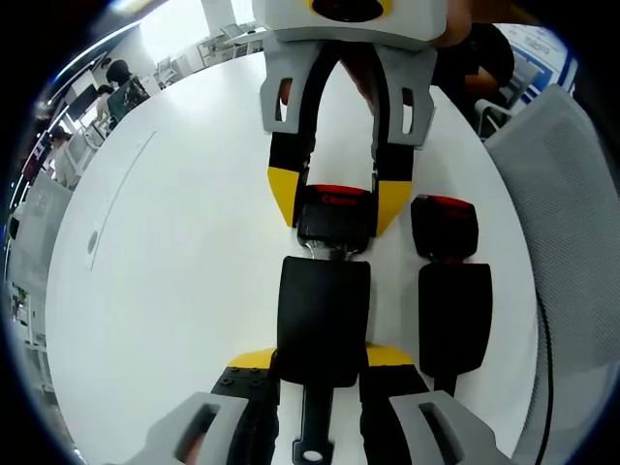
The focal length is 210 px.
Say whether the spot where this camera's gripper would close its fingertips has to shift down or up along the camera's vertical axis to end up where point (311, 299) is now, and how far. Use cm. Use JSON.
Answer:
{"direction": "up", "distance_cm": 3.1}

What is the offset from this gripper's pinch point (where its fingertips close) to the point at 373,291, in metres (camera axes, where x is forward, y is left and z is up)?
(0.020, -0.034, 0.028)

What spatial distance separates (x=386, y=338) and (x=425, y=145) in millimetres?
199

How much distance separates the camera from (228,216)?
6.45 inches

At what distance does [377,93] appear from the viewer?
0.089m

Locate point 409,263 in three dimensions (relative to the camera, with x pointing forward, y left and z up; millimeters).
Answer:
(141, -67, -12)

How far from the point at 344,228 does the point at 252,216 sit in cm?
7.9

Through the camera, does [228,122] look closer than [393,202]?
No

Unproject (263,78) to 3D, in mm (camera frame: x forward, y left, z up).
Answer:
(272, 103, 308)

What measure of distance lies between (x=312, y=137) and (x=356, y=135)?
0.102 meters

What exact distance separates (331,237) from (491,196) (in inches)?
7.50

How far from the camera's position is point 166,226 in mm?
166

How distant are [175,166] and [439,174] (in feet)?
0.997

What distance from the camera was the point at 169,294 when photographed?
0.462 feet

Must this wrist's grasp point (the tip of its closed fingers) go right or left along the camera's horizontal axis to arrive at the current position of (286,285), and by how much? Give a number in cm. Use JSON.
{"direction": "left", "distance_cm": 2.1}

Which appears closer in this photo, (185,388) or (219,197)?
(185,388)

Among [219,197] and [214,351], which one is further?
[219,197]

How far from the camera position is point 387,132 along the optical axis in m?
0.098

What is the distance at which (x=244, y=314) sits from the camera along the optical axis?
0.440ft

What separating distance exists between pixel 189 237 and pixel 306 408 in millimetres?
164

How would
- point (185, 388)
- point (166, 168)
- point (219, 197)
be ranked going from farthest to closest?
point (166, 168), point (219, 197), point (185, 388)

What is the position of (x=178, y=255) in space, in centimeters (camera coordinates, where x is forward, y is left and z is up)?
(15.4, 12.6, -0.8)

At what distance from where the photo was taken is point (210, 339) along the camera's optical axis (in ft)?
0.418

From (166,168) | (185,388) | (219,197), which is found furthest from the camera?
(166,168)

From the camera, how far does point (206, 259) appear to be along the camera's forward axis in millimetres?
151

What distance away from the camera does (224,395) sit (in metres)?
0.054

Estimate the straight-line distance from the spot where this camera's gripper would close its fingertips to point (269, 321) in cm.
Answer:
4.1
